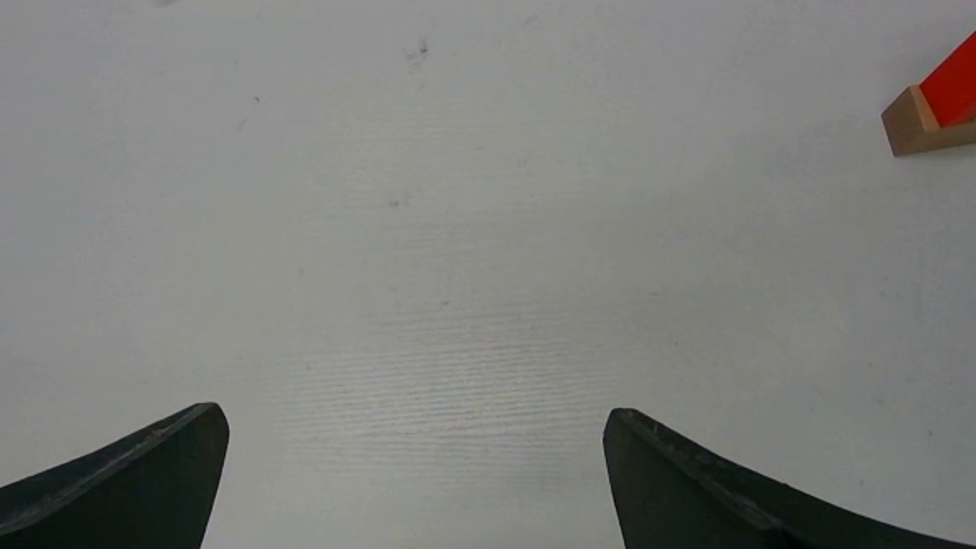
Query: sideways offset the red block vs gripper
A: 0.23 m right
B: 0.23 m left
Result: A
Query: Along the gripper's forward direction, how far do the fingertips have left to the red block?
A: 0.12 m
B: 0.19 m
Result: B
